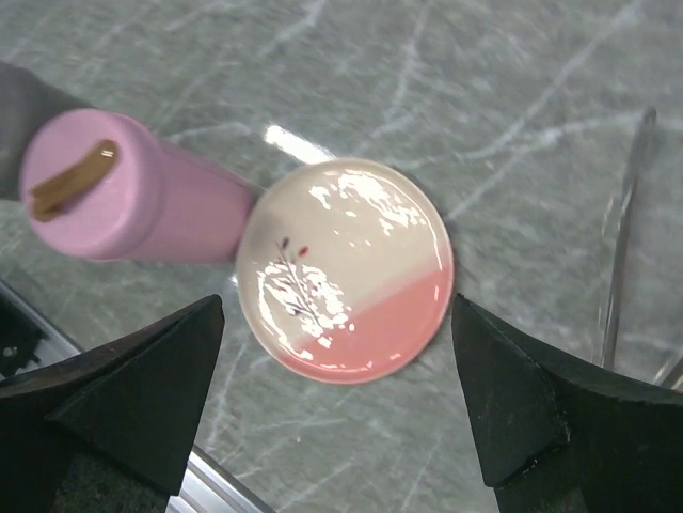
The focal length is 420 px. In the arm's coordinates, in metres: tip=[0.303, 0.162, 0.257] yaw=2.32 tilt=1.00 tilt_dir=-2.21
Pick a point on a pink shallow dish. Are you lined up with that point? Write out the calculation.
Pink shallow dish: pixel (345, 255)
Where the gripper would land if lowered straight down: (417, 299)
Offset right in the image ≈ -0.067 m
Offset up in the image ≈ 0.041 m
Image right, in the arm's axes = (cos(yaw), sin(yaw)) = (cos(2.32), sin(2.32)) = (-0.681, 0.732)
Image up, in the arm's axes = (-sin(yaw), cos(yaw)) = (-0.732, -0.681)
Move = offset right * image right + offset up * image up = -0.067 * (-0.681, 0.732) + 0.041 * (-0.732, -0.681) = (0.016, -0.077) m
Goal = tip + move = (0.303, 0.162) + (0.016, -0.077) = (0.319, 0.085) m
Length of the move = sqrt(0.016^2 + (-0.077)^2) = 0.079 m
Lined up (within 0.02 m)? 0.079 >= 0.02, so no
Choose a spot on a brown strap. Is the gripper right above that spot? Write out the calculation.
Brown strap: pixel (86, 173)
Where the gripper would land if lowered straight down: (417, 299)
Offset right in the image ≈ -0.202 m
Offset up in the image ≈ 0.085 m
Image right, in the arm's axes = (cos(yaw), sin(yaw)) = (cos(2.32), sin(2.32)) = (-0.681, 0.732)
Image up, in the arm's axes = (-sin(yaw), cos(yaw)) = (-0.732, -0.681)
Move = offset right * image right + offset up * image up = -0.202 * (-0.681, 0.732) + 0.085 * (-0.732, -0.681) = (0.075, -0.206) m
Goal = tip + move = (0.303, 0.162) + (0.075, -0.206) = (0.378, -0.044) m
Length of the move = sqrt(0.075^2 + (-0.206)^2) = 0.219 m
Lined up (within 0.02 m)? 0.219 >= 0.02, so no
